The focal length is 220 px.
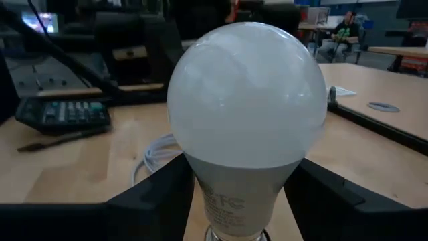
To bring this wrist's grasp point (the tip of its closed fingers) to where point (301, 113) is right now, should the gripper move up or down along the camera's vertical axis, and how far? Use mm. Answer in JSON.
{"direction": "up", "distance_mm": 21}

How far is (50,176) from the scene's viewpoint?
0.952 ft

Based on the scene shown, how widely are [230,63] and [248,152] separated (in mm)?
28

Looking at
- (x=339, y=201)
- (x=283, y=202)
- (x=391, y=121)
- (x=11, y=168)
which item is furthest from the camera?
(x=391, y=121)

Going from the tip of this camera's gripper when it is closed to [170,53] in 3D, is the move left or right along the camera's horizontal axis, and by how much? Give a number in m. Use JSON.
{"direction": "left", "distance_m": 0.049}

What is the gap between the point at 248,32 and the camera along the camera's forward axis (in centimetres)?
7.3

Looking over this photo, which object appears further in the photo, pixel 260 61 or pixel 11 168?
pixel 11 168

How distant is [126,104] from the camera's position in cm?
53.2

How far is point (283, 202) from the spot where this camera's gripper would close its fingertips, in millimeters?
188

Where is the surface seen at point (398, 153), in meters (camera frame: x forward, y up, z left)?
(0.378, -0.056, -0.322)

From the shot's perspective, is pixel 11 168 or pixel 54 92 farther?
pixel 54 92

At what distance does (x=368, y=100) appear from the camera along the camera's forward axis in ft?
2.108

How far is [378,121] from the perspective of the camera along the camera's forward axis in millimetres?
467

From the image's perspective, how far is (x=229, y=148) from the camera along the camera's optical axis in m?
0.067

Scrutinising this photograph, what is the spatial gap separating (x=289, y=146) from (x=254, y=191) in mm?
20

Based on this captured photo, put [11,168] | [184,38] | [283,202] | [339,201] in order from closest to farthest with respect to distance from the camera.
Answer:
[339,201], [184,38], [283,202], [11,168]

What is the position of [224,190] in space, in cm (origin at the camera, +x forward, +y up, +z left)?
(7.7, -2.5, -0.3)

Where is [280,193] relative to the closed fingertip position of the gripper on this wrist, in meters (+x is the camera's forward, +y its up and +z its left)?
(0.168, -0.075, -0.074)

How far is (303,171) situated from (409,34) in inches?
126.34

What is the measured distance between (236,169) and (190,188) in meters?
0.036

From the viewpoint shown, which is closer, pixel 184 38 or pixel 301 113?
pixel 301 113

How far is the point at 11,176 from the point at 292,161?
14.66 inches

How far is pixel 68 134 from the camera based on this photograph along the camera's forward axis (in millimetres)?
385

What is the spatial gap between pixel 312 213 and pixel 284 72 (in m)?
0.051

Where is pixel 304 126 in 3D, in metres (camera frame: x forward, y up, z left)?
(0.068, -0.002, -0.028)

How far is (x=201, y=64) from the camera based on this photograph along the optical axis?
0.070m

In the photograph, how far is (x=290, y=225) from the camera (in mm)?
229
